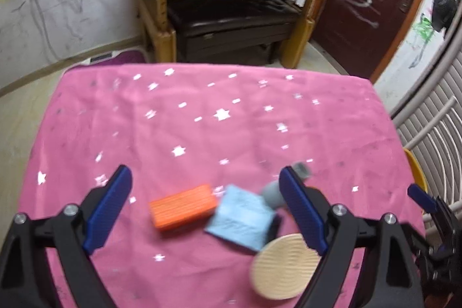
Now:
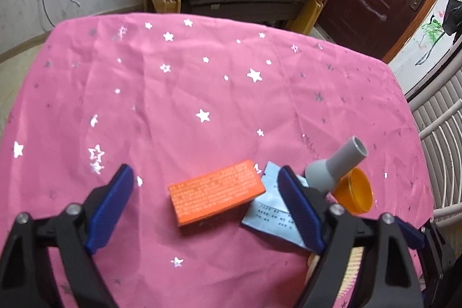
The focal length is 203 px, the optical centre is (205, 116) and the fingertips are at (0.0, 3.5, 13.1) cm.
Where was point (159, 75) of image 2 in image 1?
[145, 120]
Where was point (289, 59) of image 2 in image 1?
[256, 95]
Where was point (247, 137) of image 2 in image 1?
[213, 166]
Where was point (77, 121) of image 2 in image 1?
[86, 157]
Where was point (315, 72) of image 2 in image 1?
[280, 103]
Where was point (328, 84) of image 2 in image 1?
[293, 112]
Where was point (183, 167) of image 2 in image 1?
[164, 189]
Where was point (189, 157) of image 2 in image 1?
[168, 182]
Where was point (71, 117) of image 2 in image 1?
[81, 154]
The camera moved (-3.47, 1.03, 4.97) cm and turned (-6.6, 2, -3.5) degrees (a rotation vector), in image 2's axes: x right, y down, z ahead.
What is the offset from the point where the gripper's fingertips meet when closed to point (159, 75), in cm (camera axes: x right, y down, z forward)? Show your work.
Same point in image 1: (145, 120)
Lens distortion: small
Corrected for the turn = (145, 120) rotated by (6.6, -2, 3.5) degrees = (137, 93)
Parallax in x = 137 − 159 = -22 px
Pixels from centre = 137 − 205 = -68 px
Depth = (focal length × move right − pixels from centre × move ahead) ÷ parallax = (203 × (-3.47) − (-68) × 4.97) ÷ (-22) = (-704.41 − (-337.96)) ÷ (-22) = -366.45 ÷ (-22) = 16.7 cm
Right of the camera ≈ -3.9 cm
Down from the camera ≈ -3.5 cm
Offset = (right, down, depth) − fingertips = (-3.9, -3.5, 16.7) − (0.0, 3.5, 13.1) = (-3.9, -7.0, 3.6) cm
Between the fingers? no
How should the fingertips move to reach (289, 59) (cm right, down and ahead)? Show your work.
Same point in image 1: (256, 95)
Lens distortion: too large to triangulate
Estimated depth ≈ 21.1 cm
Right of the camera ≈ 9.6 cm
Down from the camera ≈ -6.5 cm
Offset = (right, down, depth) − fingertips = (9.6, -6.5, 21.1) − (0.0, 3.5, 13.1) = (9.6, -10.0, 8.0) cm
Between the fingers? no
